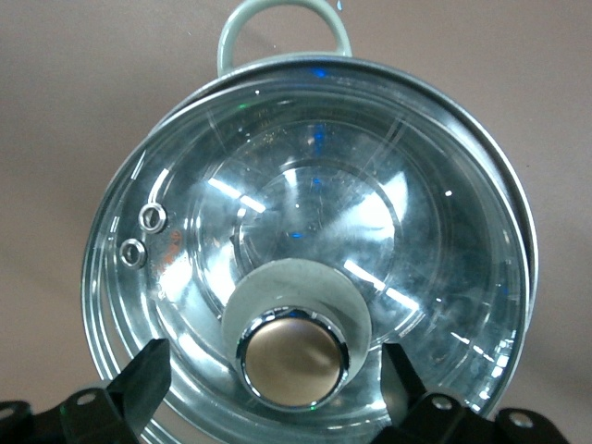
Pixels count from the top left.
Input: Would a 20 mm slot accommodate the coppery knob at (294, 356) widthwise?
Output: Nope
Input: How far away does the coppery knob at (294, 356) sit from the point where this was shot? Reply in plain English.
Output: It's about 131 mm away.
